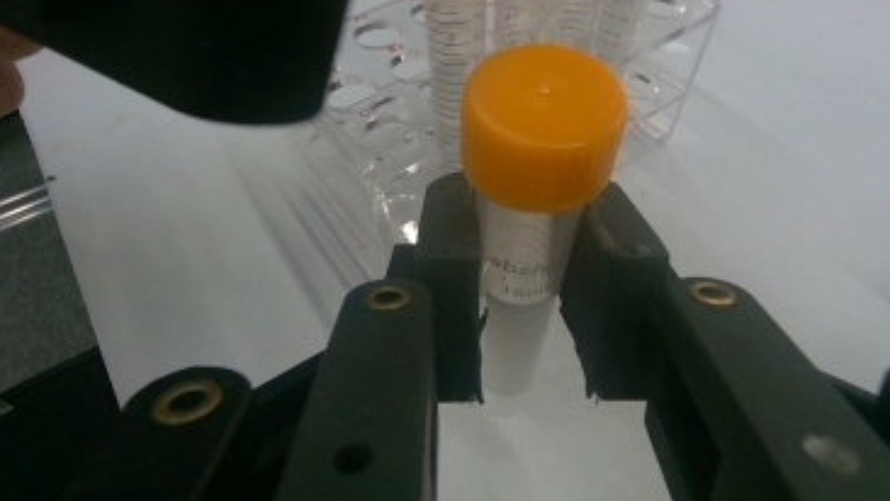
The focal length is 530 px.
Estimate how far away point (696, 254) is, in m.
0.215
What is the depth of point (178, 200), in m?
0.231
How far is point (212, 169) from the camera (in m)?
0.243
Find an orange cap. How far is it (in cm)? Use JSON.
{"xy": [543, 96], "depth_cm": 5.8}
